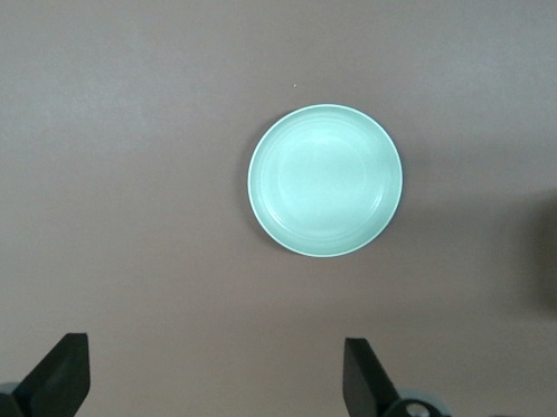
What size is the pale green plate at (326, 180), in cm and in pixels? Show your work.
Real span ≈ 18.3 cm
Opposite edges: (248, 180), (402, 180)
Apparent span = 402 − 248 = 154 px
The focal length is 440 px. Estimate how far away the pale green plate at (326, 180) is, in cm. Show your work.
Distance from the camera = focal length × real span ÷ apparent span = 440 × 18.3 ÷ 154 = 52.3 cm
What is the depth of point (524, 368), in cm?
55.7
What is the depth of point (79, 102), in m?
0.533
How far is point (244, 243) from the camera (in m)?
0.553
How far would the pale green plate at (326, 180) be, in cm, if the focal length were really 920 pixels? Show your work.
Distance from the camera = focal length × real span ÷ apparent span = 920 × 18.3 ÷ 154 = 109.3 cm
